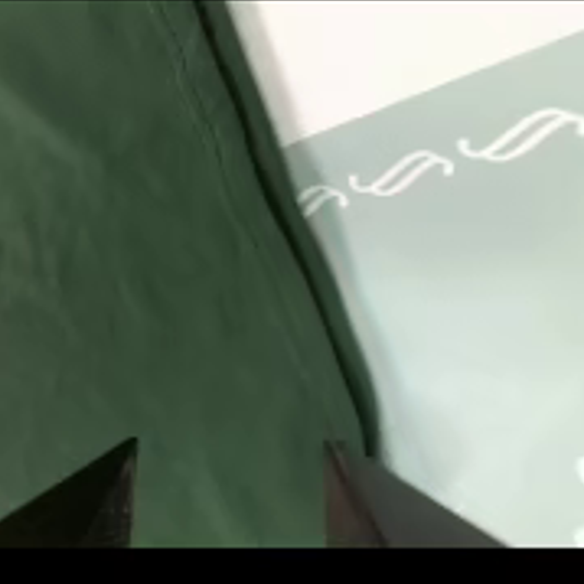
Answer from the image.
sensor-to-surface at (x=298, y=177) distance: 25cm
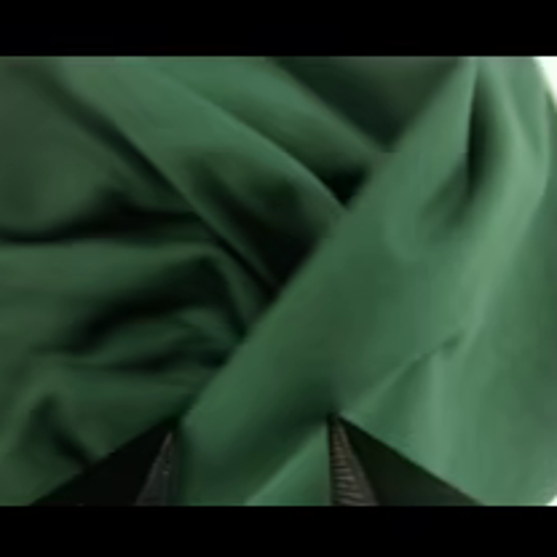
sensor-to-surface at (x=76, y=480) distance: 14cm
